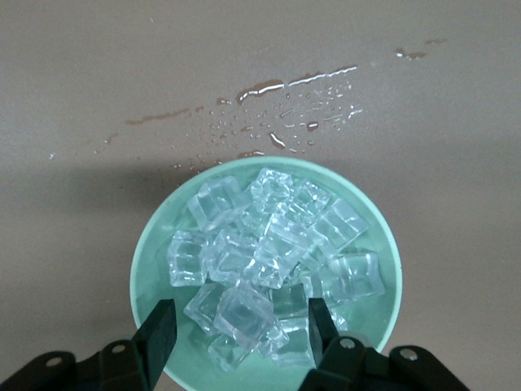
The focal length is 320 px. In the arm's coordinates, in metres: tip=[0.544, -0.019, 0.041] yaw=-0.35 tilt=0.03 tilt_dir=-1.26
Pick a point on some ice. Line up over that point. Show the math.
Ice: pixel (220, 201)
Spot straight below the gripper: (241, 311)
Offset right in the image ~ -0.010 m
Offset up in the image ~ 0.057 m
Image right, in the arm's axes = (cos(yaw), sin(yaw)) = (cos(-0.35), sin(-0.35)) = (0.939, -0.343)
Image up, in the arm's axes = (-sin(yaw), cos(yaw)) = (0.343, 0.939)
Move = offset right * image right + offset up * image up = -0.010 * (0.939, -0.343) + 0.057 * (0.343, 0.939) = (0.010, 0.057) m
Goal = tip + move = (0.544, -0.019) + (0.010, 0.057) = (0.554, 0.038) m
Length of the move = sqrt(0.010**2 + 0.057**2) = 0.058 m
Lined up already (within 0.02 m)? 0.058 >= 0.02, so no
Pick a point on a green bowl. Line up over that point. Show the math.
Green bowl: pixel (371, 317)
Spot straight below the gripper: (241, 311)
Offset right in the image ~ 0.069 m
Offset up in the image ~ -0.005 m
Image right, in the arm's axes = (cos(yaw), sin(yaw)) = (cos(-0.35), sin(-0.35)) = (0.939, -0.343)
Image up, in the arm's axes = (-sin(yaw), cos(yaw)) = (0.343, 0.939)
Move = offset right * image right + offset up * image up = 0.069 * (0.939, -0.343) + (-0.005) * (0.343, 0.939) = (0.063, -0.028) m
Goal = tip + move = (0.544, -0.019) + (0.063, -0.028) = (0.607, -0.047) m
Length of the move = sqrt(0.063**2 + (-0.028)**2) = 0.069 m
Lined up already (within 0.02 m)? 0.069 >= 0.02, so no
